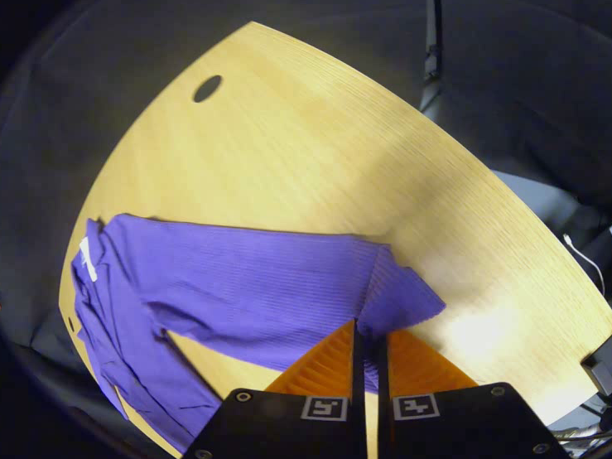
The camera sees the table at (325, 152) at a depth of 8.7 inches.
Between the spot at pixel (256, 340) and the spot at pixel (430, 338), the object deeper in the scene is the spot at pixel (256, 340).
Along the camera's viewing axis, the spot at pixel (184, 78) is 14.2 inches out.
